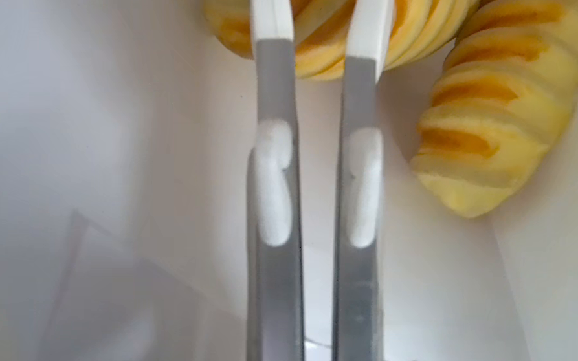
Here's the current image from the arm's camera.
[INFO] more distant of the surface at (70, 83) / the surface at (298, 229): surface at (70, 83)
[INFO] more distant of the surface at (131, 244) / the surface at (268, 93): surface at (131, 244)
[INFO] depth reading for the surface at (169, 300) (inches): 8
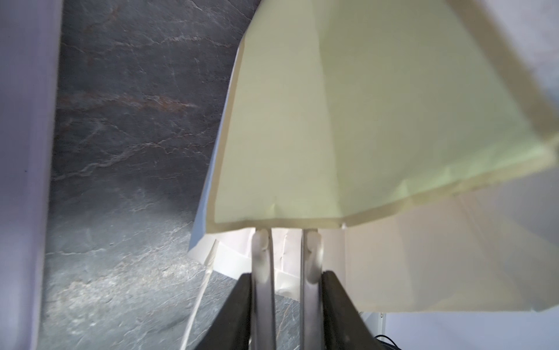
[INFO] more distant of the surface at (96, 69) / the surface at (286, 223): surface at (96, 69)
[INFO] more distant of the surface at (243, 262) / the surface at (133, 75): surface at (243, 262)
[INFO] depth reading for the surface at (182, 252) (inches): 7
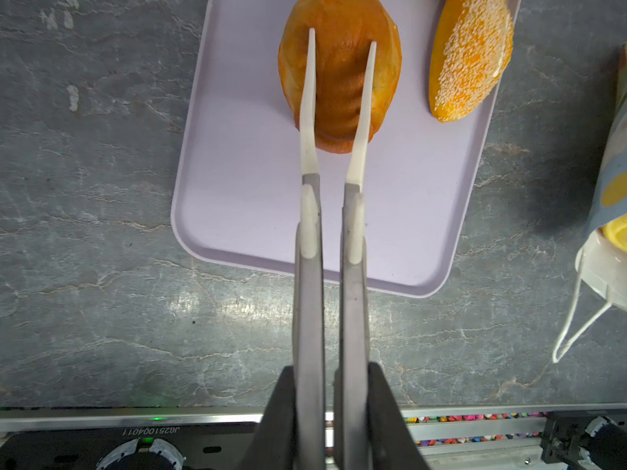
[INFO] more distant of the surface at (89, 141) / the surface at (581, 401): surface at (581, 401)
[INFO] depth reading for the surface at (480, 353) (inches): 13
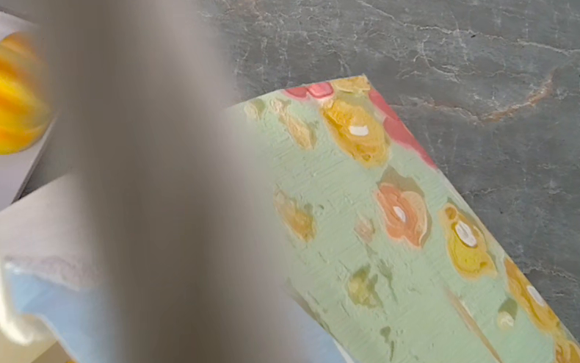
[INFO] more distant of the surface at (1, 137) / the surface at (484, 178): surface at (484, 178)
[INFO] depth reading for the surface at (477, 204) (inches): 15
